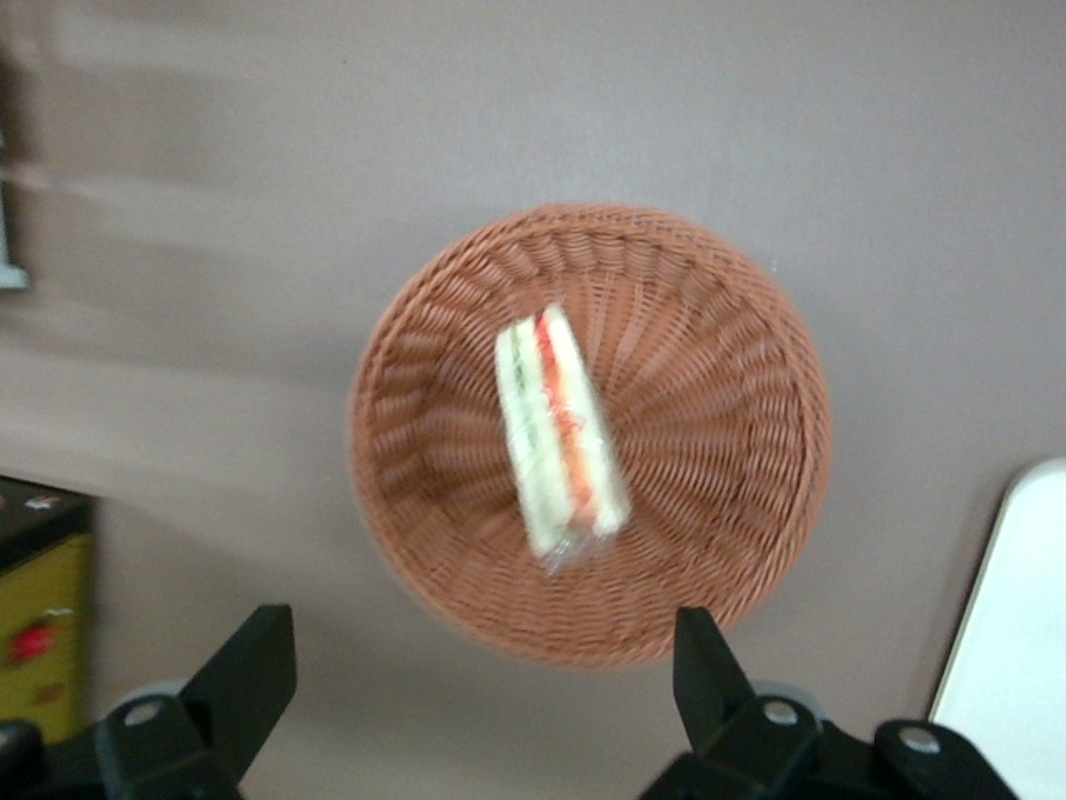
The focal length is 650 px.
[request] The sandwich width?
[reply] Approximately 0.054 metres
[request] Could you tell me how far apart the tray near column 1018, row 649 and the sandwich near column 557, row 434 really are?
[reply] Approximately 0.383 metres
[request] Looking at this photo, what's the depth of the tray?
[reply] Approximately 0.457 metres
